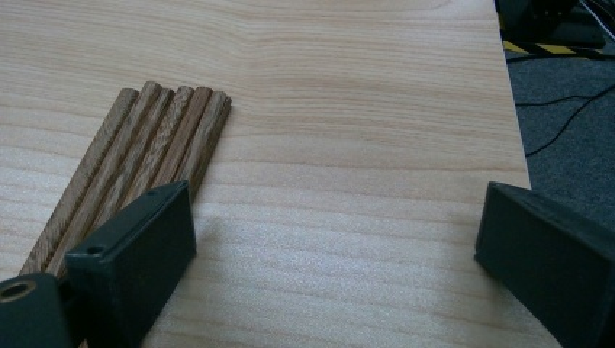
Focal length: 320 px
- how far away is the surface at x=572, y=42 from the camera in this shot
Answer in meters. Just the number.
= 0.968
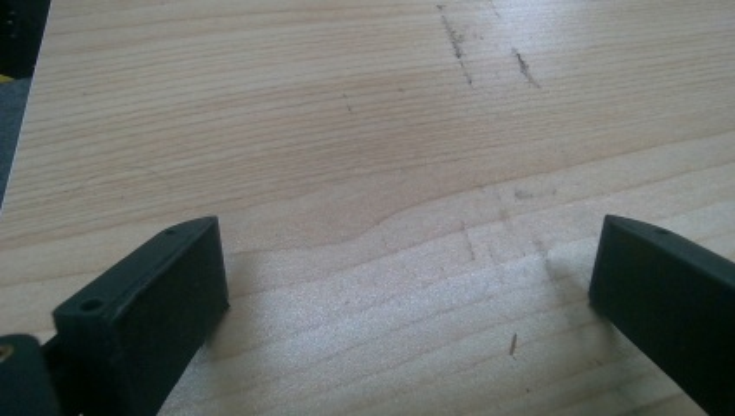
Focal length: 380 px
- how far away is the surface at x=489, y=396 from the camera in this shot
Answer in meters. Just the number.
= 0.088
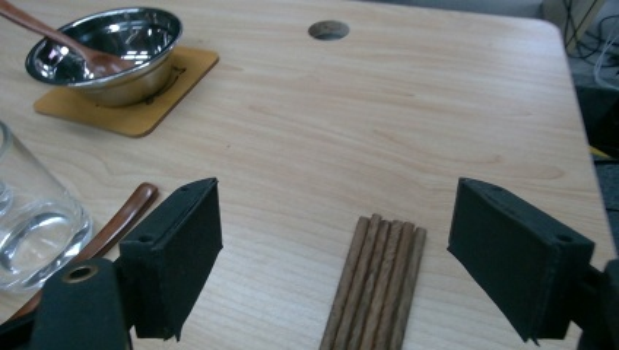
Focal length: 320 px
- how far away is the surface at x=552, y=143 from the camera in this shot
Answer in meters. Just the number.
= 0.250
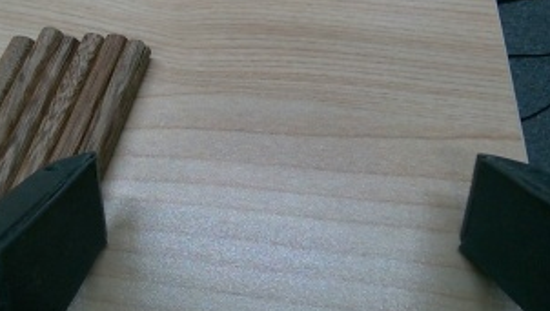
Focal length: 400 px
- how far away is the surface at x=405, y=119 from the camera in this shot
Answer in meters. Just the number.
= 0.117
